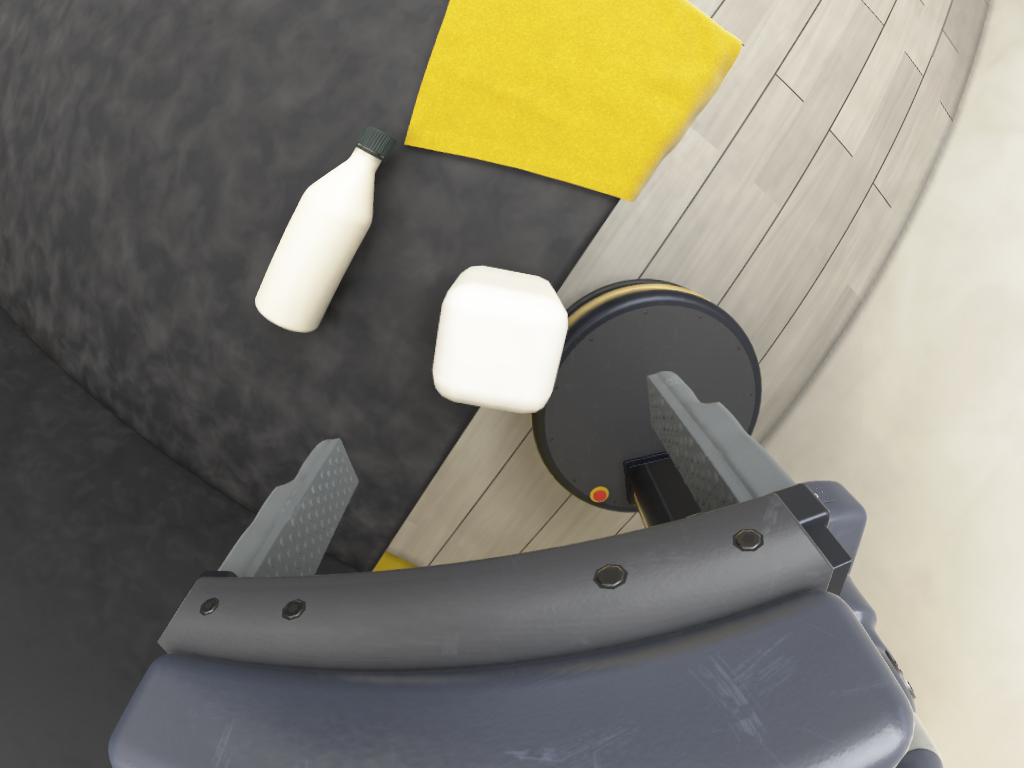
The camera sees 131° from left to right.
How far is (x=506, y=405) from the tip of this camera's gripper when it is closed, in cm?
16.2

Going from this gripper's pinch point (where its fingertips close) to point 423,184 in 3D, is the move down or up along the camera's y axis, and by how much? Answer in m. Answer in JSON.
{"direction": "up", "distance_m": 0.199}

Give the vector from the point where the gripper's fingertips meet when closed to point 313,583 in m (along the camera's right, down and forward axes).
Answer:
(-0.027, 0.017, -0.089)

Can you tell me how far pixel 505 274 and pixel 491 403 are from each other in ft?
0.368

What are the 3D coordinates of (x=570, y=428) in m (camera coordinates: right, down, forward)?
(0.134, 0.102, 1.014)

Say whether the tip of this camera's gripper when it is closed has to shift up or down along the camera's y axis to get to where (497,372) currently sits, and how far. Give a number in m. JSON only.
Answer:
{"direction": "up", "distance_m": 0.025}

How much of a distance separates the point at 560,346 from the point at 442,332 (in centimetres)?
8.2

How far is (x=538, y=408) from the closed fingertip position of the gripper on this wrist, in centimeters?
16.9

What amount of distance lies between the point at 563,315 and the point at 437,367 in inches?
3.73

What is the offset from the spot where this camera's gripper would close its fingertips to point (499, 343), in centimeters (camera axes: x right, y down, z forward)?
(-0.2, -4.4, 14.2)

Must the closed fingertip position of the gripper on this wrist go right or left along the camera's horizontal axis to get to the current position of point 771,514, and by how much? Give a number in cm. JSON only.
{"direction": "right", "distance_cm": 4.6}

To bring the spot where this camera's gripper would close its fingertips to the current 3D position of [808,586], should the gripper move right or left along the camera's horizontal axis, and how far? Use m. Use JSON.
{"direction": "right", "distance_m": 0.046}

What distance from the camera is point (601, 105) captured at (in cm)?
34.3

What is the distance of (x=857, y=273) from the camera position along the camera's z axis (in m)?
1.112

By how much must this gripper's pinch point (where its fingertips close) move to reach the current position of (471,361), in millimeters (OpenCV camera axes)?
(-21, -32, 147)

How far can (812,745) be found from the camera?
2.6cm

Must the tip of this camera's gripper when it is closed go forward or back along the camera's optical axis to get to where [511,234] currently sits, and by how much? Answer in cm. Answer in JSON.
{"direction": "forward", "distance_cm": 23.8}

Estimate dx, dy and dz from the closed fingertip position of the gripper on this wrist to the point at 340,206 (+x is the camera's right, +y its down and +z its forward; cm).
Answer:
(-13.2, -16.1, 17.0)

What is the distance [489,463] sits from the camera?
1344 mm

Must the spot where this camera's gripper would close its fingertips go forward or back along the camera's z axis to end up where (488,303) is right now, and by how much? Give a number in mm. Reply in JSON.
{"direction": "forward", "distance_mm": 135}
